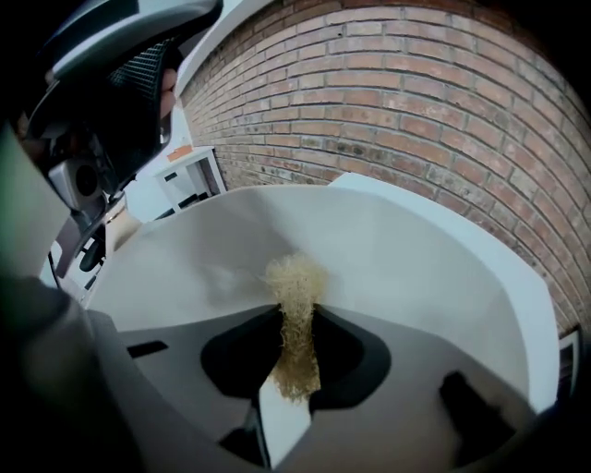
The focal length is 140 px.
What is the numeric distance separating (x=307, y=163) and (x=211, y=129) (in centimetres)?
108.3

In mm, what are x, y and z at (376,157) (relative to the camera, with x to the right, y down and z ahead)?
(271, -271, 403)

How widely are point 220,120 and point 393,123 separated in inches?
46.00

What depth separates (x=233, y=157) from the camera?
998mm

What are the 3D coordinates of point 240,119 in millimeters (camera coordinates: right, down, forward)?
(-354, -736, 692)

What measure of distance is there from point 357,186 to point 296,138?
0.423 m

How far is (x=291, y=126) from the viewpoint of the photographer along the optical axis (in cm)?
53.2

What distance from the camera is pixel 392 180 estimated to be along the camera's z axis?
1.348 feet

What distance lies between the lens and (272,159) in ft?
2.425

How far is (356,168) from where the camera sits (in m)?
0.475

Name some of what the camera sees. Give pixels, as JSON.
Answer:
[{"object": "tan fibre scrubber", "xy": [294, 276]}]

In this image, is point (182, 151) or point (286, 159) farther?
point (182, 151)

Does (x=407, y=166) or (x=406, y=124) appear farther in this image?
(x=407, y=166)

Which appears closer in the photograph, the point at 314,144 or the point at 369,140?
the point at 369,140

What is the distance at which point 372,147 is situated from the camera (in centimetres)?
39.0

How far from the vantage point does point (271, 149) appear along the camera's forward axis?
2.275ft

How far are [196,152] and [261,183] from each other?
0.806 meters

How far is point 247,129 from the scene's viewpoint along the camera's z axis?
71.4 centimetres
